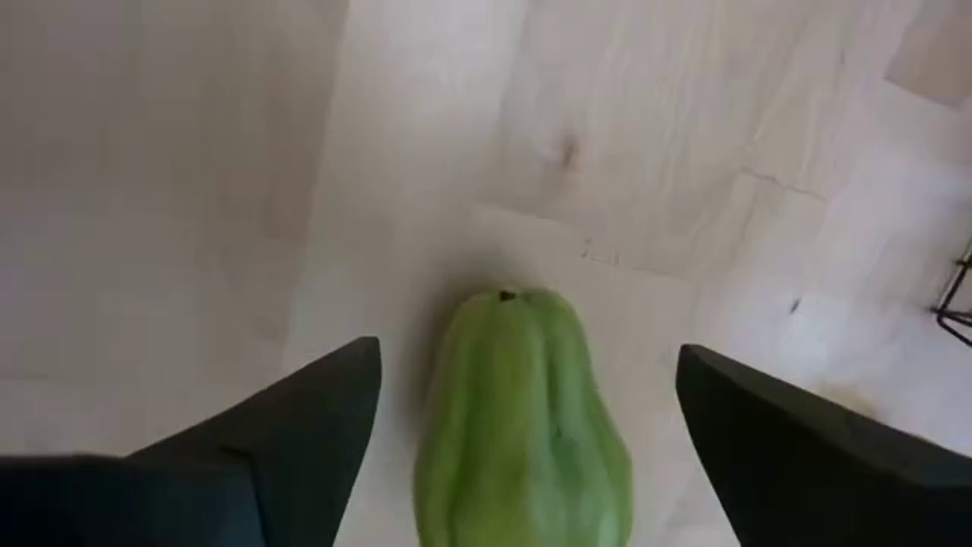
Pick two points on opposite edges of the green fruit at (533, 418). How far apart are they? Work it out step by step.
Real size ≈ 5.3 cm
Edge pixels: (432, 418), (609, 418)
Size in pixels = 609 − 432 = 177 px
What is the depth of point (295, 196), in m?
0.139
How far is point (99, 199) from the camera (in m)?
0.126
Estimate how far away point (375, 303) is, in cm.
15.7
